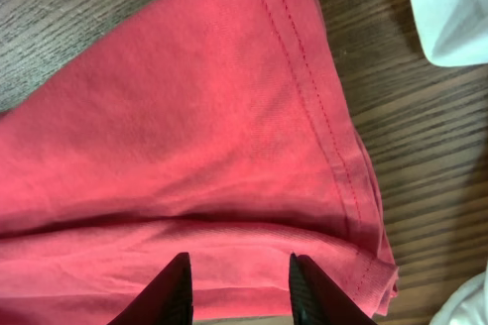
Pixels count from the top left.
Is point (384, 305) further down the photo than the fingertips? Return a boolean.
True.
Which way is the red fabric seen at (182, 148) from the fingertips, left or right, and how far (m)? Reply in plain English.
0.031 metres to the left, approximately.
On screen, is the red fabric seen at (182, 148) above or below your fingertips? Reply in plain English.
The red fabric seen at (182, 148) appears above the fingertips in the 2D image.
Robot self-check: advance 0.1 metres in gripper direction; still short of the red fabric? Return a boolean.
false
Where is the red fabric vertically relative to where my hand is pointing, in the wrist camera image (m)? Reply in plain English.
You need 0.011 metres up.
